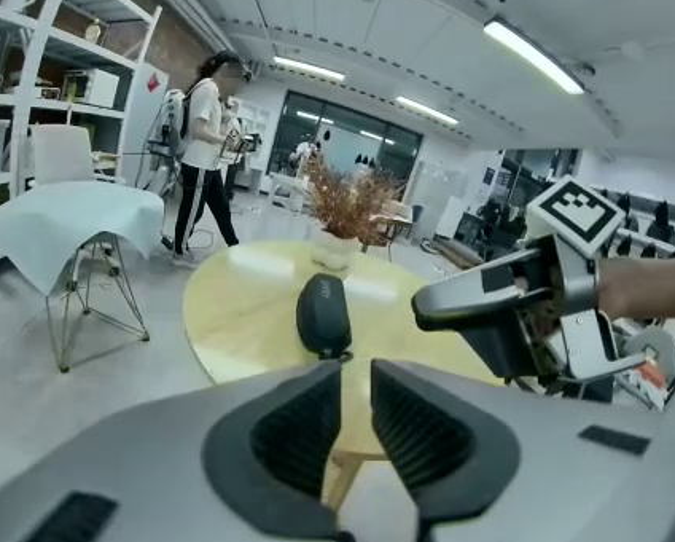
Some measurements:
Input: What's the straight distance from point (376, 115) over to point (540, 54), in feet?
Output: ~11.4 ft
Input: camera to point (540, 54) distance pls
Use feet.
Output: Roughly 3.6 ft from the viewpoint.
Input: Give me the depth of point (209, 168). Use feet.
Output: The depth is 4.4 ft.
